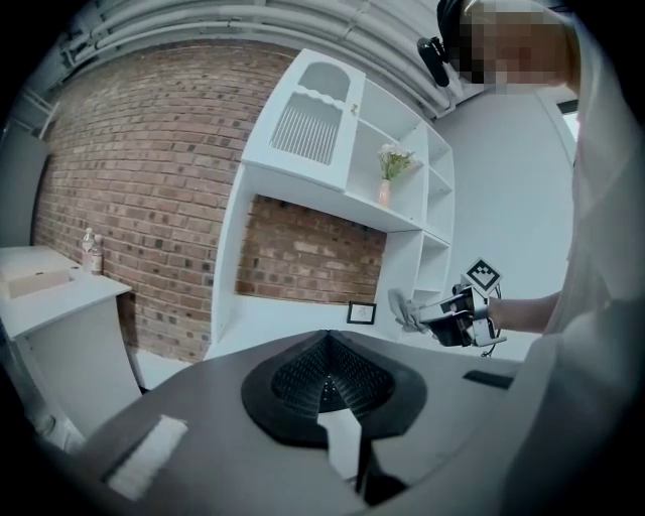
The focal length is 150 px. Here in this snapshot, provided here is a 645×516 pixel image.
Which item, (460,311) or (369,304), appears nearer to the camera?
(460,311)

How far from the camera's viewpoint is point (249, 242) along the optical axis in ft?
2.11

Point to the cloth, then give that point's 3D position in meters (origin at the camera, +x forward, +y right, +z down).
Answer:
(402, 307), at (0.281, 0.157, 0.105)

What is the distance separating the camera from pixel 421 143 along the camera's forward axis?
2.003ft

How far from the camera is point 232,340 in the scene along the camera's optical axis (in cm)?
39.2

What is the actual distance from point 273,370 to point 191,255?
0.76m

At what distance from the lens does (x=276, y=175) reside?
399 mm

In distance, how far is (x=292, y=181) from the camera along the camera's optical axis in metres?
0.42

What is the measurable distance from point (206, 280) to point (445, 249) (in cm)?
122.5

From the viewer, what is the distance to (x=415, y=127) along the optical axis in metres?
0.64

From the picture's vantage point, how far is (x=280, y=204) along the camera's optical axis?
26.71 inches

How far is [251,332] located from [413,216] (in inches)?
32.37

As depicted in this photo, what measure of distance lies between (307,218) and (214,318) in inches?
22.44

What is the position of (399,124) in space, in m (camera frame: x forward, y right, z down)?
(0.657, 0.425, -0.756)

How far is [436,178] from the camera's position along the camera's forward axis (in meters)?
0.65

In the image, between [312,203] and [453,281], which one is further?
[453,281]

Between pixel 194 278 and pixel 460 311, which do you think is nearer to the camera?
pixel 460 311

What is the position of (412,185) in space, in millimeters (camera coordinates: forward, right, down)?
(653, 432, -348)
